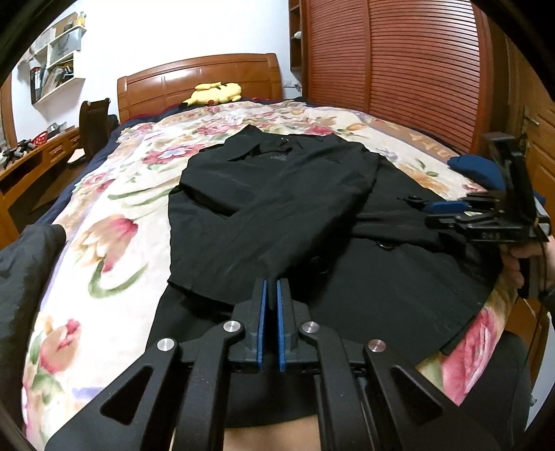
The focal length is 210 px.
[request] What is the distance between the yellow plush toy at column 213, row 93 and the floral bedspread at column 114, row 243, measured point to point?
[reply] 142.4cm
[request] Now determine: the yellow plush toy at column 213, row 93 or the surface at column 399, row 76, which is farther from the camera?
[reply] the yellow plush toy at column 213, row 93
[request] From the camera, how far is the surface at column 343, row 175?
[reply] 30.6cm
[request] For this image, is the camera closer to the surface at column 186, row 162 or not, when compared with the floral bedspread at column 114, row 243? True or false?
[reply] false
